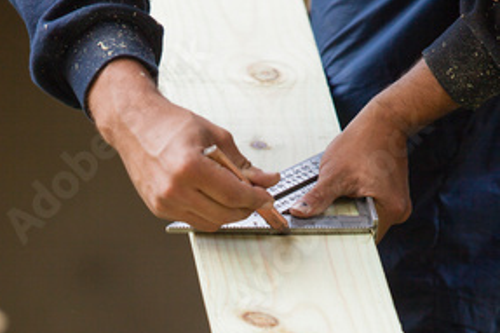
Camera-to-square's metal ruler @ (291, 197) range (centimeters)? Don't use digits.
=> one hundred thirty centimetres
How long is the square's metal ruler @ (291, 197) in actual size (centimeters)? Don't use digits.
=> seventeen centimetres
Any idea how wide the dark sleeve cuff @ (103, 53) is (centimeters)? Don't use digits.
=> seven centimetres
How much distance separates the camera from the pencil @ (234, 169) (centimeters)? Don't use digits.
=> one hundred twenty-two centimetres
